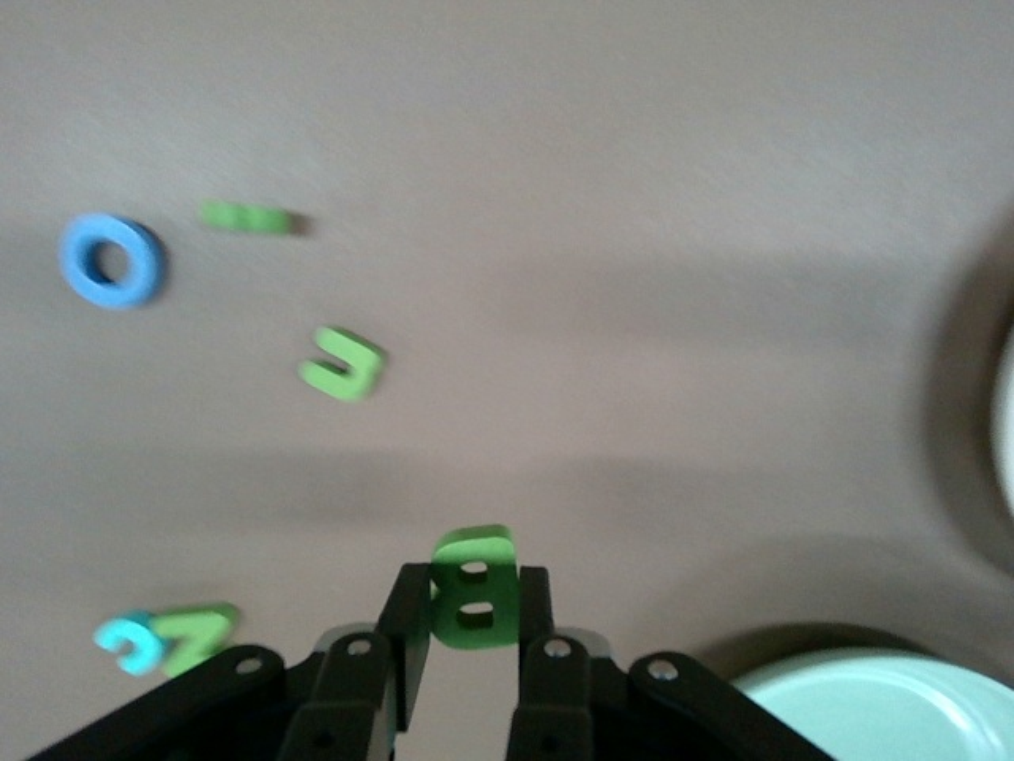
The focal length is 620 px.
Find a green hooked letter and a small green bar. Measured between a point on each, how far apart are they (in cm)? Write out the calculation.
Green hooked letter: at (365, 368), depth ≈ 22.9 cm
Small green bar: at (246, 217), depth ≈ 21.0 cm
Difference across the image ≈ 6.3 cm
Depth difference = 22.9 - 21.0 = 1.9 cm
Distance = √(difference across the image² + depth difference²) = √(6.3² + 1.9²) = 6.6 cm
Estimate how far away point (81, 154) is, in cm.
21.9
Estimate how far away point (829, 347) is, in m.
0.24
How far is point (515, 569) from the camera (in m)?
0.15
